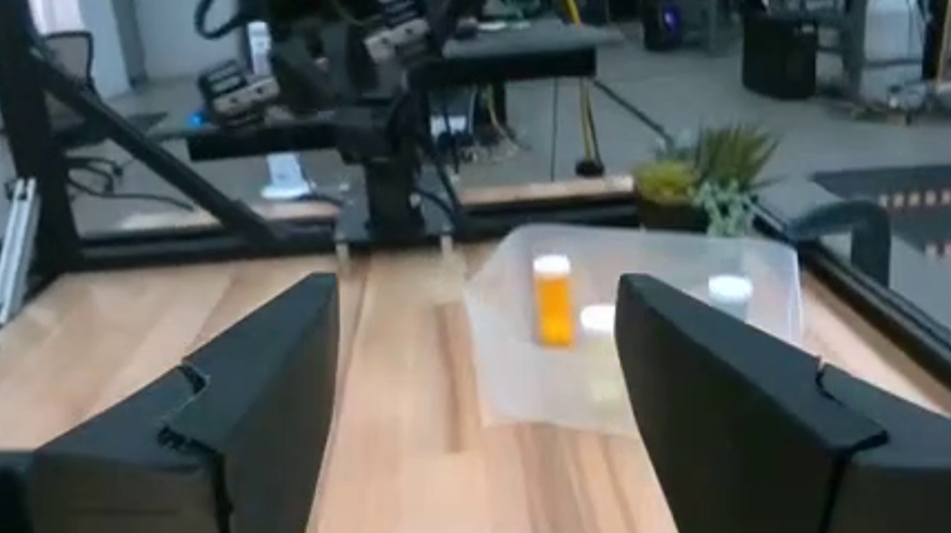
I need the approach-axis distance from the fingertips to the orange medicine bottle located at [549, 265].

37.5 cm.

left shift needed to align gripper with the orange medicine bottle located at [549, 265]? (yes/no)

No.

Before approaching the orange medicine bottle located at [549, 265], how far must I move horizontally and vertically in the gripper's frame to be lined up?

Right by 8.4 cm, then down by 18.9 cm.

